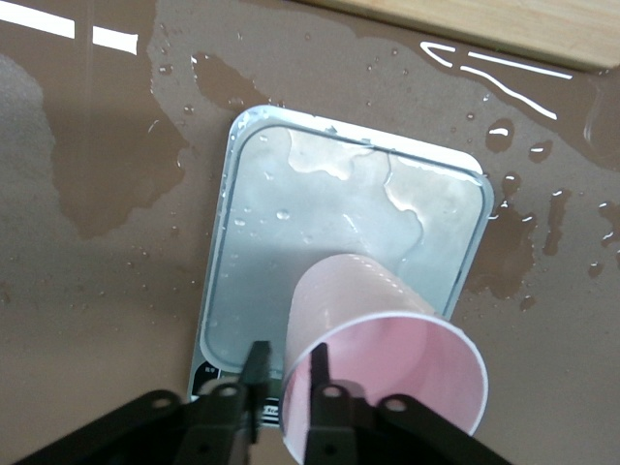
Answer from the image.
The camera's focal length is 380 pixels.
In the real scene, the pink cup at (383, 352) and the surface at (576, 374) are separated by 19.4 centimeters, point to point.
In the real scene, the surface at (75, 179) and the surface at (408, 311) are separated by 19.9 centimeters, point to point.
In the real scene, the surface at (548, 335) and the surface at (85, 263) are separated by 32.7 centimeters, point to point.
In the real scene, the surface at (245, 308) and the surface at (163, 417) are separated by 10.3 centimeters, point to point.
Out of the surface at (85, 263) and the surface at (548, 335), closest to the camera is the surface at (85, 263).
